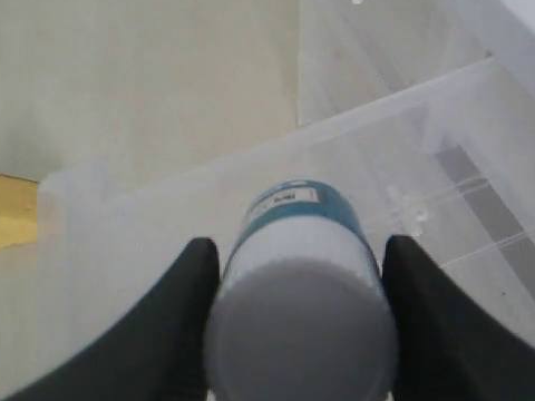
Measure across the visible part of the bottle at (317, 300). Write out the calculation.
Physical span ~ 2.9 cm
Endpoints: (214, 300), (387, 300)
Apparent span = 387 - 214 = 173 px
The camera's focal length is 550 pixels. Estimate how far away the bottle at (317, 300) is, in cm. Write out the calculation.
Distance = focal length * physical span / apparent span = 550 * 2.9 / 173 = 9.2 cm
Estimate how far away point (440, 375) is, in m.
0.076
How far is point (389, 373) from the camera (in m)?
0.093
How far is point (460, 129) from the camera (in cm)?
22.4
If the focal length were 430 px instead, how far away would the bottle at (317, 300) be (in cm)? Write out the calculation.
Distance = focal length * physical span / apparent span = 430 * 2.9 / 173 = 7.2 cm
